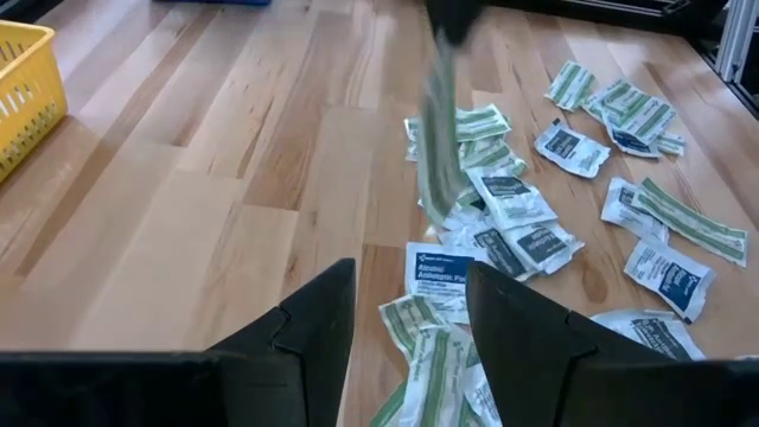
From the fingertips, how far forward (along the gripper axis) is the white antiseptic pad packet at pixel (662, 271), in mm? roughly 136 millimetres
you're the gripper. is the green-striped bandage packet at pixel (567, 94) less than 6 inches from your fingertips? no
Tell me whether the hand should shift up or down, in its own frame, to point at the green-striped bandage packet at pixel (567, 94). up
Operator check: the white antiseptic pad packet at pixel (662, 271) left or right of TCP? right
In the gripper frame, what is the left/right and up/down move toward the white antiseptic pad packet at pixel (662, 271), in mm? right 181 millimetres, down 69 millimetres
